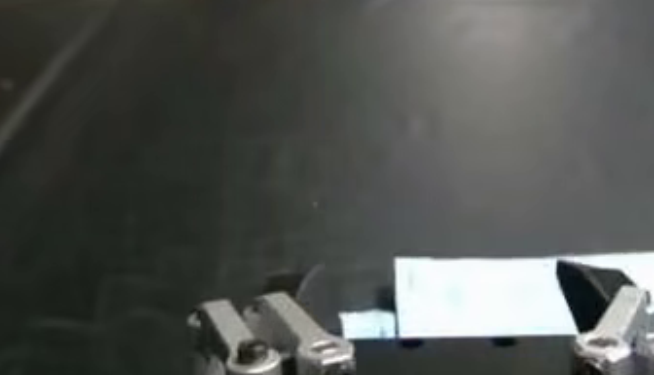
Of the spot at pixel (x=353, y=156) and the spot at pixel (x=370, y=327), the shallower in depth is the spot at pixel (x=370, y=327).
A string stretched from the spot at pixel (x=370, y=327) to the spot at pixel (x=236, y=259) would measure seven centimetres.
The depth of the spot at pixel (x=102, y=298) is thirty centimetres.
